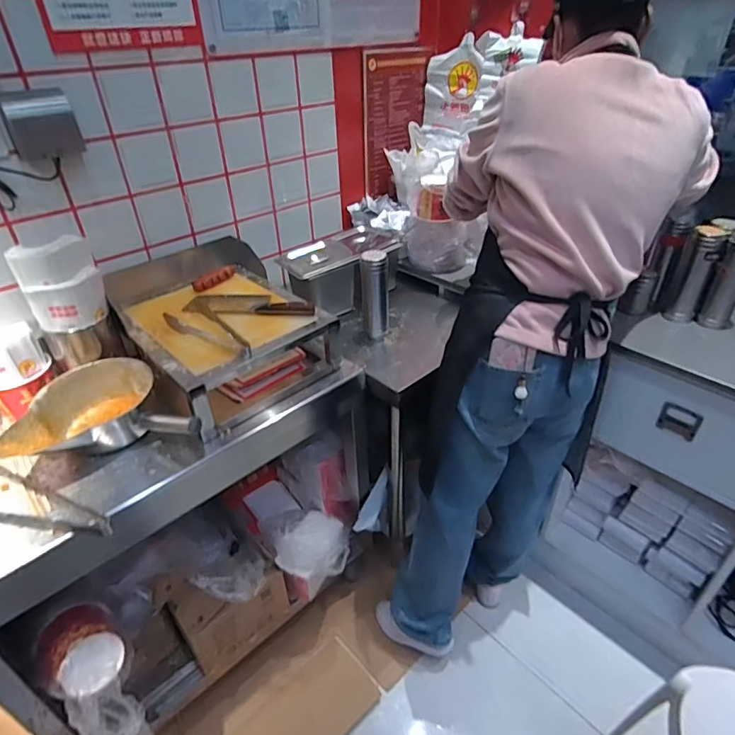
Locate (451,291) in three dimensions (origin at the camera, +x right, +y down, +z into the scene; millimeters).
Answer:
(224, -204, 1303)

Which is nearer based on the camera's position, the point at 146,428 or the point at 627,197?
the point at 627,197

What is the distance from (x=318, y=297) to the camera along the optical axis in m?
1.20

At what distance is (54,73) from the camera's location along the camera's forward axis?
86.7 cm

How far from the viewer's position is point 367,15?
1.24 meters

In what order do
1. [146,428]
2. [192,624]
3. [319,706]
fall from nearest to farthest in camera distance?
1. [146,428]
2. [192,624]
3. [319,706]

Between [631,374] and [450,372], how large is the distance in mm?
403

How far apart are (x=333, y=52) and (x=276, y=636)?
1544 mm

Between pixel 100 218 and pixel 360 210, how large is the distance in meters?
0.69

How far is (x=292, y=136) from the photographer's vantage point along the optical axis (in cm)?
122.3

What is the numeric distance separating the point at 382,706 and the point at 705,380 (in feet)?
3.49

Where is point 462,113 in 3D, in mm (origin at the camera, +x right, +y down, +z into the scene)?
(274, -737, 1414)

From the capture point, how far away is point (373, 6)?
1240 millimetres

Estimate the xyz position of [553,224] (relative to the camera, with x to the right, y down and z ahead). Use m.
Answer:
(0.304, -0.235, 0.797)

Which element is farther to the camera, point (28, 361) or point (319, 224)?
point (319, 224)

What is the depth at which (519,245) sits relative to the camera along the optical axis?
837 millimetres

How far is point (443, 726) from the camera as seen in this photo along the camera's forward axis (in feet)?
3.94

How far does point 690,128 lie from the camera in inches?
31.52

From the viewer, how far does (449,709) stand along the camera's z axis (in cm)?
122.3

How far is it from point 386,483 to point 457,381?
1.549ft

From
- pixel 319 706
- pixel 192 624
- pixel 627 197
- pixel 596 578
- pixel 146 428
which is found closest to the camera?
pixel 627 197

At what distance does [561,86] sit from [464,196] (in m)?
0.28

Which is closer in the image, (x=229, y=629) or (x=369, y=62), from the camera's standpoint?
(x=229, y=629)
